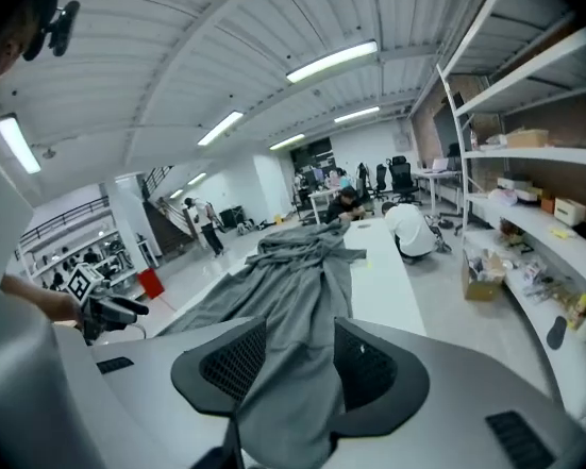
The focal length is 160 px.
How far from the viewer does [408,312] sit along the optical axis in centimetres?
22.0

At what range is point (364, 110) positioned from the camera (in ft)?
10.80

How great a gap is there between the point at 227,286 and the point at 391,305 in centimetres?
40.9

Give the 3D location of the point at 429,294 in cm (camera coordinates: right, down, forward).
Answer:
(110.6, 47.7, 101.7)

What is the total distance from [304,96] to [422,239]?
3.57m

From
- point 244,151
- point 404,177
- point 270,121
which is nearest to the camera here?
point 404,177

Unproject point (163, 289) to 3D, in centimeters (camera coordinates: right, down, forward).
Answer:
(-250.2, 104.2, 250.9)

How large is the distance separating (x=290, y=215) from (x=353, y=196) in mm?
3926

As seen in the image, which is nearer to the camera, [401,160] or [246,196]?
[401,160]

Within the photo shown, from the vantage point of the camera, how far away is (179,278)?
9.810 feet

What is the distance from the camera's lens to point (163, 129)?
2.25m

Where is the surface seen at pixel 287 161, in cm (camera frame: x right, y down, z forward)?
(-20.4, -276.1, 576.1)

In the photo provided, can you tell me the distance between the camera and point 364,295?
295 millimetres

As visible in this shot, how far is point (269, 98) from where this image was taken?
2621 mm

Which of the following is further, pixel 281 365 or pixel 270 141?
pixel 270 141

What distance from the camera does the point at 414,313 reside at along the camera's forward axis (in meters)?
0.21

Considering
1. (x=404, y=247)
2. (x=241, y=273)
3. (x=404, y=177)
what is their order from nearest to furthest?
1. (x=241, y=273)
2. (x=404, y=247)
3. (x=404, y=177)

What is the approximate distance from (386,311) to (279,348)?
0.19m

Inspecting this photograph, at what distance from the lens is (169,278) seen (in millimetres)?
3199

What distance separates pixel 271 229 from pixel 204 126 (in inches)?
125.56

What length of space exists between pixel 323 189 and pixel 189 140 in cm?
338.9

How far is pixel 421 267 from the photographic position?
133.1cm

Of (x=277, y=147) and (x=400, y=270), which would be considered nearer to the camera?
(x=400, y=270)
